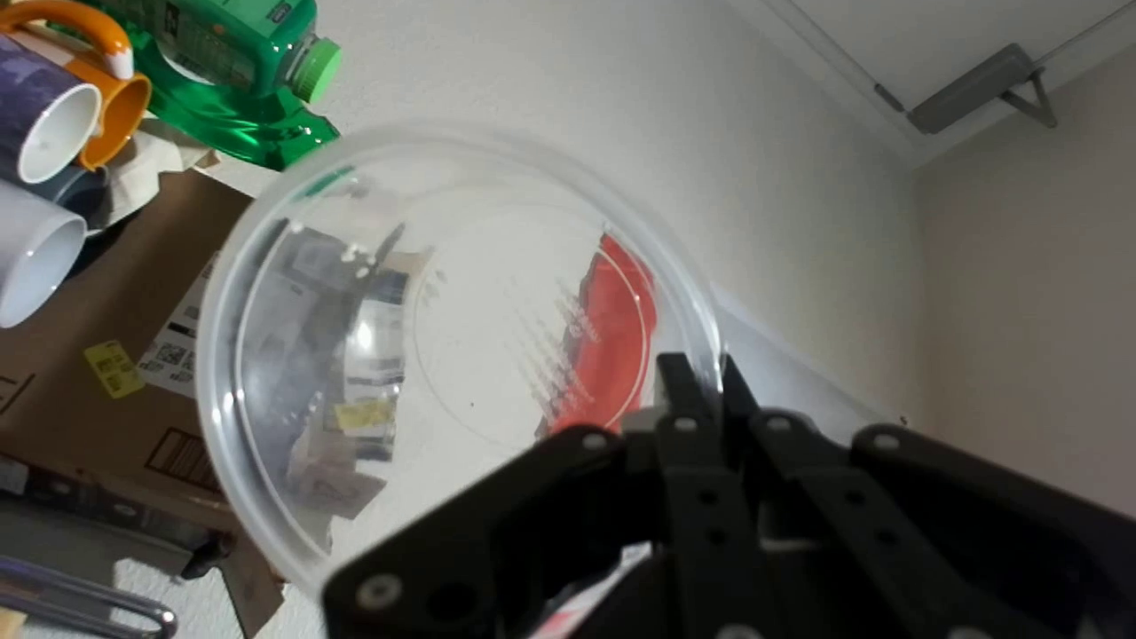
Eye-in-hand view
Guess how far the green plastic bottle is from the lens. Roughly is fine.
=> 22 in
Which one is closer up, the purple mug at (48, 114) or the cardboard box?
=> the purple mug
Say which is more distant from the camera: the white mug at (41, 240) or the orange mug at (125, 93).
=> the orange mug
